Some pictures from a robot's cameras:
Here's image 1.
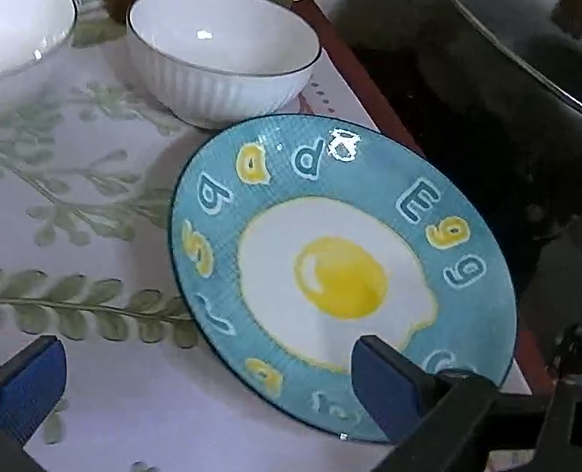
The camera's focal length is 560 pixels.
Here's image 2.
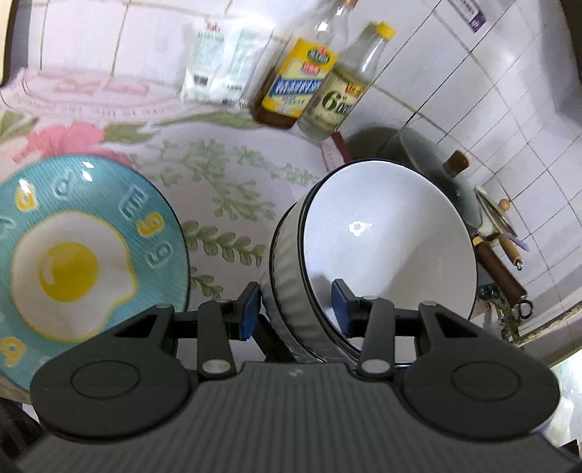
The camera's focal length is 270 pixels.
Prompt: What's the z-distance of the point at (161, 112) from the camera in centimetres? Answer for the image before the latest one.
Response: 34.6 cm

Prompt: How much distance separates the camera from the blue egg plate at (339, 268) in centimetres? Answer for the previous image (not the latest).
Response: 31.0 cm

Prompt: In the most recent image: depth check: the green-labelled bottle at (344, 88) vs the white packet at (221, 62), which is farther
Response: the green-labelled bottle

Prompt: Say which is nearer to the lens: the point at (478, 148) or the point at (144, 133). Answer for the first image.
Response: the point at (144, 133)

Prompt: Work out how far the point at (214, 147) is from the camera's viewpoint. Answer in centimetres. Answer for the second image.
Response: 34.8 cm

